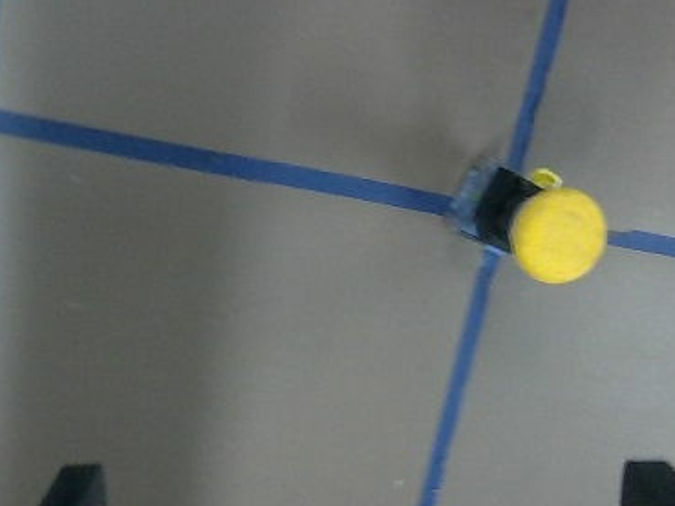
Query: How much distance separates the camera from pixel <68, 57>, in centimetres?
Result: Around 31.2 cm.
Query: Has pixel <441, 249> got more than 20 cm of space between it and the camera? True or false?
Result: true
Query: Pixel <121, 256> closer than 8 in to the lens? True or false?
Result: false
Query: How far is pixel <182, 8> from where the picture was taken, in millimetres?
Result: 319 mm, roughly.
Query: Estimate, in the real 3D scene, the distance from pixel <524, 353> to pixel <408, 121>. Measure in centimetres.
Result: Close to 14.3 cm.
